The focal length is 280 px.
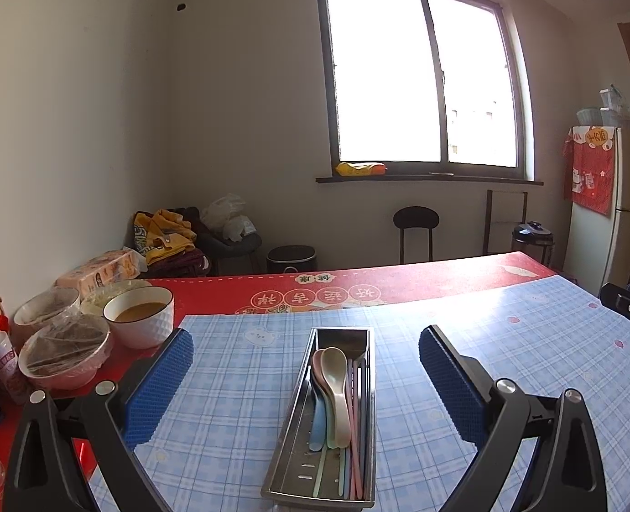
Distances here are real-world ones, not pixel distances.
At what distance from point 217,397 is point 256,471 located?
5.32 inches

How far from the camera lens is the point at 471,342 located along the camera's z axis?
0.41 meters

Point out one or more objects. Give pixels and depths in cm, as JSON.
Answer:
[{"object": "metal tray", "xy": [293, 419], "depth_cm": 27.6}]

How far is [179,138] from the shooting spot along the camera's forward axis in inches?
49.18

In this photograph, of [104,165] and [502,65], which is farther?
[502,65]

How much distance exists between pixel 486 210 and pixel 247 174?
139.9 centimetres

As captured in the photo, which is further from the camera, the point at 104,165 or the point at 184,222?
the point at 184,222

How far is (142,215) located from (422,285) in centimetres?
102.9

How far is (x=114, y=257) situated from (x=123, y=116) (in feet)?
1.98

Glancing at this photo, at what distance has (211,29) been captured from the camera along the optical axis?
107.2cm

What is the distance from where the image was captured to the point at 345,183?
1.39m

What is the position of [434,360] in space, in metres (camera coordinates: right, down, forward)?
(0.045, 0.039, 0.094)

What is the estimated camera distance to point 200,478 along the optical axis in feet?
0.69

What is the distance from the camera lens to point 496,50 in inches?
50.35

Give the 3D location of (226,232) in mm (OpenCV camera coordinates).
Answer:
(-390, -100, 1188)

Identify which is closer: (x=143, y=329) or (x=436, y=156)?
(x=143, y=329)

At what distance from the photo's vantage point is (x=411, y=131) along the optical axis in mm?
1453

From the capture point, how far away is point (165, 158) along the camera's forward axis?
122.6cm
